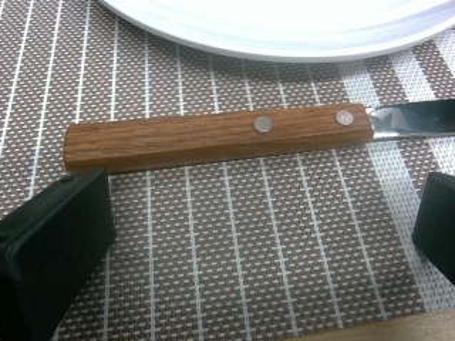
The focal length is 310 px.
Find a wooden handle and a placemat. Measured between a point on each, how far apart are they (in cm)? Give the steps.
Wooden handle: at (137, 145), depth ≈ 9.4 cm
Placemat: at (262, 252), depth ≈ 9.3 cm
Gap across the image ≈ 5.0 cm
Depth gap = 9.4 - 9.3 = 0.1 cm
Distance = sqrt(gap across the image^2 + depth gap^2) = sqrt(5.0^2 + 0.1^2) = 5.0 cm
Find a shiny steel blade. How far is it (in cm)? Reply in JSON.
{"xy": [444, 117], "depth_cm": 11.0}
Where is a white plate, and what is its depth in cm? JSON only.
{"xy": [304, 31], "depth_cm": 12.0}
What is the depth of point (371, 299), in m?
0.088
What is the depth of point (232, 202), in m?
0.099
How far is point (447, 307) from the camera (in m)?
0.087
